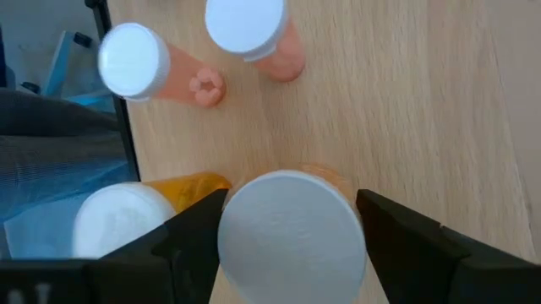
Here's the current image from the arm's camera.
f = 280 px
Between the broad white cap located at (292,236) and the amber bottle located at (139,215), which would max() with key set to pixel x return, the amber bottle located at (139,215) or the broad white cap located at (292,236)?
the broad white cap
After rotating the image 180 degrees, does the broad white cap located at (292,236) appear to the left of the amber bottle located at (139,215)?
yes
